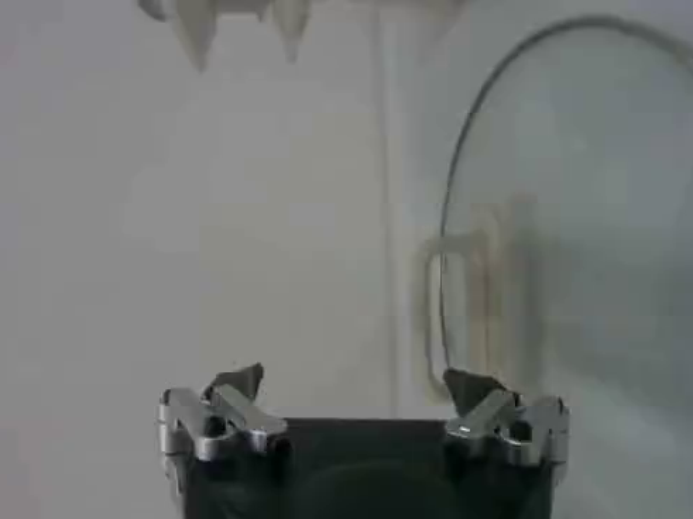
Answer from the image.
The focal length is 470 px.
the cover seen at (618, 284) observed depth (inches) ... 8.4
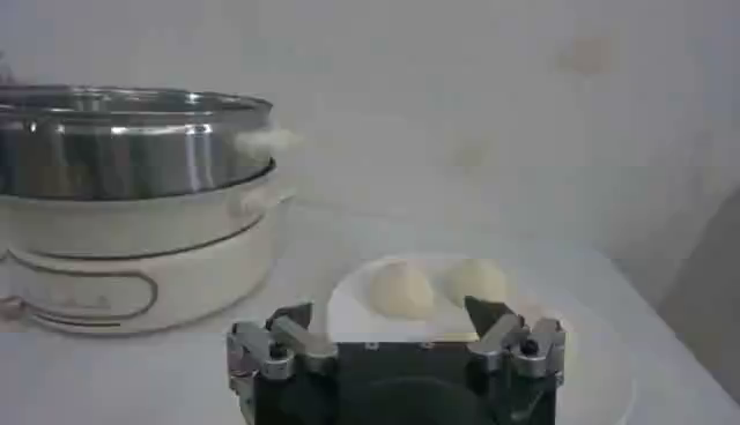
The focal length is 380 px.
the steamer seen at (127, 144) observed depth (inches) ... 12.2
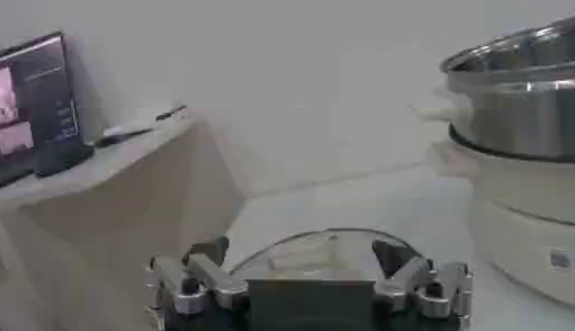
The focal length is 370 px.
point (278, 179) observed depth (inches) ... 32.1
